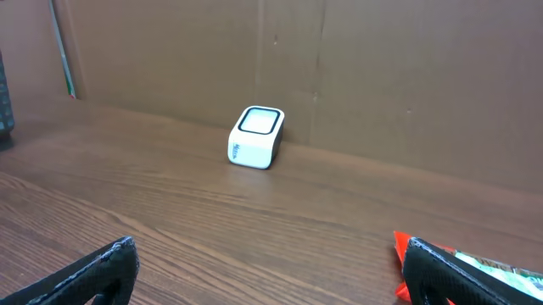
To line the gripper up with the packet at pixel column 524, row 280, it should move 25.4 cm to the right and 15.9 cm down.
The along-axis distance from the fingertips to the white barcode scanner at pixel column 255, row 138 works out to 41.6 cm.
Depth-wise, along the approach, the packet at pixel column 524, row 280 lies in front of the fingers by 12.5 cm.
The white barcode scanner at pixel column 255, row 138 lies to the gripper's left.
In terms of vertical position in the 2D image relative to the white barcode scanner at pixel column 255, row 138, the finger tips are further down.
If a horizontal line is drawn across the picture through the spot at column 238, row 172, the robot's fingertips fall below it.
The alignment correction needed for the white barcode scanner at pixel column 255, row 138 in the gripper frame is 2.8 cm to the left and 12.4 cm down.
